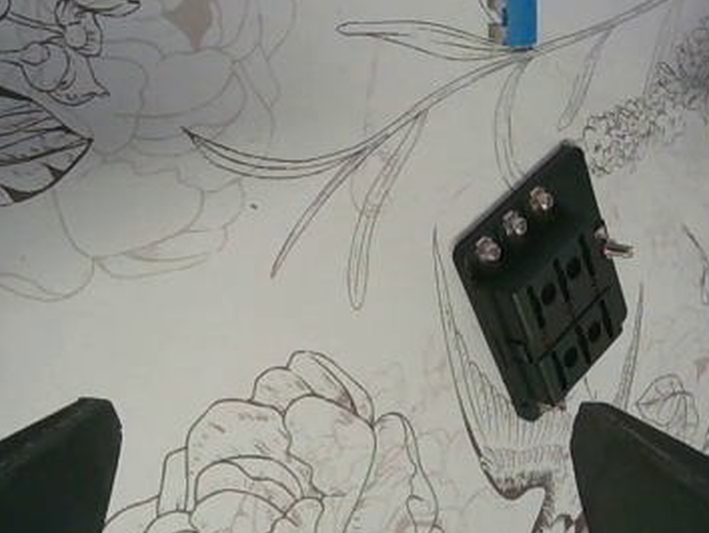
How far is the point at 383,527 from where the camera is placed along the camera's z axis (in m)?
0.271

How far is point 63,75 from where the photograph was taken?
18.4 centimetres

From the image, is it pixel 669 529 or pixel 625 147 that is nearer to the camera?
pixel 669 529

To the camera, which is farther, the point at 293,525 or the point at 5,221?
the point at 293,525

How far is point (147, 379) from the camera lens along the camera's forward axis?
208 mm

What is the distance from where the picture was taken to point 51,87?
0.182 metres

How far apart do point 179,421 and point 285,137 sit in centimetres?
8.5

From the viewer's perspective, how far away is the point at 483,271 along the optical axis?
0.894 ft

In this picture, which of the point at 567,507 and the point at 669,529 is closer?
the point at 669,529

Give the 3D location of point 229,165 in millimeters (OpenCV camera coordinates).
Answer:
(-34, -27, 213)

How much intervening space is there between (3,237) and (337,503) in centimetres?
13.7

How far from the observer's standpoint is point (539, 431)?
0.318m

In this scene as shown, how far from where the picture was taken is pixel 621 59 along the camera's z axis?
12.20 inches

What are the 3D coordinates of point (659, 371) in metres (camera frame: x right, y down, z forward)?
(0.144, 0.050, 0.367)

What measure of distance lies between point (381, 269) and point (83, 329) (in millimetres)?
96

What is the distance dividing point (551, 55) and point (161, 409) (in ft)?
0.599

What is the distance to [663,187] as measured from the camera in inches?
13.48

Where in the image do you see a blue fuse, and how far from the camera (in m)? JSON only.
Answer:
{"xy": [515, 13], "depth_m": 0.267}
